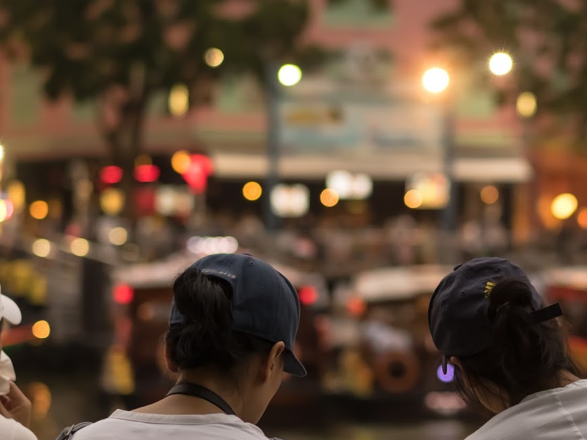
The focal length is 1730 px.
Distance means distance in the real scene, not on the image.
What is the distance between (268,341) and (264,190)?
140ft

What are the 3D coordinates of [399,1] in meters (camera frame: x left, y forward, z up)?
(-2.89, 47.61, 5.99)

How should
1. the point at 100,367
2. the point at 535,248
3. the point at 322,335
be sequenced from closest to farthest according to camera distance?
the point at 322,335 < the point at 100,367 < the point at 535,248

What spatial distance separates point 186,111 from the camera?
44919 mm

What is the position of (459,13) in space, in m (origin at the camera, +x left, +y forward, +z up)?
(-4.06, 42.40, 5.05)

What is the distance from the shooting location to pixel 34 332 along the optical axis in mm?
30006

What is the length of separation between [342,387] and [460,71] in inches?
886

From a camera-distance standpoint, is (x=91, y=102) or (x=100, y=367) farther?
(x=91, y=102)

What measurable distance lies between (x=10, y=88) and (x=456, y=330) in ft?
155

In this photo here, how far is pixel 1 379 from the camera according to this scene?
4.71 meters

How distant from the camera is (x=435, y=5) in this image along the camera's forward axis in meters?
47.8

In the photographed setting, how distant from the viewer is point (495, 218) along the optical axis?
47655 mm

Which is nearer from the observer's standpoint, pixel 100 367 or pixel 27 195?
pixel 100 367

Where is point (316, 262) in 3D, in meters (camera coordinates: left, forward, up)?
(-0.52, 38.26, -0.94)

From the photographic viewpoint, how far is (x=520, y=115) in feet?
147

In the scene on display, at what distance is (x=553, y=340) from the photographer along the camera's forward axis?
155 inches

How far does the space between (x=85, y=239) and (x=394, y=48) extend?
14385mm

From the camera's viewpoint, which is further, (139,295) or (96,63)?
(96,63)

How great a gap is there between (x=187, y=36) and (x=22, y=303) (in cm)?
725

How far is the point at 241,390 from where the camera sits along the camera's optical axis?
369cm

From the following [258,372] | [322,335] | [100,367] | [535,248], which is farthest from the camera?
[535,248]

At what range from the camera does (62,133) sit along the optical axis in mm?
48327

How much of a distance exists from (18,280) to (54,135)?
1800 centimetres
